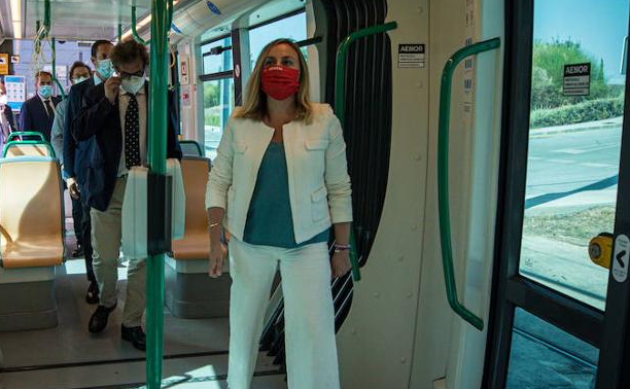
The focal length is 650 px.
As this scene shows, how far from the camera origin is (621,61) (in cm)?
233

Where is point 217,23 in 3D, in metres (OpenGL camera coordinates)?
(-1.01, 1.76, -6.53)

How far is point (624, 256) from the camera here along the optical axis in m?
2.28

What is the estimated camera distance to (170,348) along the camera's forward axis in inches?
160

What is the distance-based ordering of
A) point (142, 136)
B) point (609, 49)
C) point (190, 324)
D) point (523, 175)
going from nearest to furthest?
point (609, 49) < point (523, 175) < point (142, 136) < point (190, 324)

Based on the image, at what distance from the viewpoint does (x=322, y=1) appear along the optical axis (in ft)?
11.8

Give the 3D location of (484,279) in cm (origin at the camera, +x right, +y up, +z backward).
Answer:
(67, -34, -285)

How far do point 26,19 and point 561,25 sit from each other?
761 cm

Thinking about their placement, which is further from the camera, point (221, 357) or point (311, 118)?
point (221, 357)

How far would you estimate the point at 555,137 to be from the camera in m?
2.71

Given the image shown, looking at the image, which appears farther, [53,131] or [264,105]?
[53,131]

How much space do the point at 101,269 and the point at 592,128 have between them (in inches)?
115

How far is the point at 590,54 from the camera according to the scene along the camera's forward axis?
8.19 ft

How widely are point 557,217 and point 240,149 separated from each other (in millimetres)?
1262

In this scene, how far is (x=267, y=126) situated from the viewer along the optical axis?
8.93 ft

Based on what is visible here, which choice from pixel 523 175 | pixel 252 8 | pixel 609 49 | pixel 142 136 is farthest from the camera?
pixel 252 8

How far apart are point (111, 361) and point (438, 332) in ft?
6.21

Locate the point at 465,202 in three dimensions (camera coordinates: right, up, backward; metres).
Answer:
(0.60, -0.03, -2.82)

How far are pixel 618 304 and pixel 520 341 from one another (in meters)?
1.95

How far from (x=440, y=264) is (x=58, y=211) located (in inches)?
110

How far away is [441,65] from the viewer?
3.19 m

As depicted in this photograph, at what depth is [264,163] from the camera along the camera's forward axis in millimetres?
2701

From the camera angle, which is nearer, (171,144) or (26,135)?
(171,144)
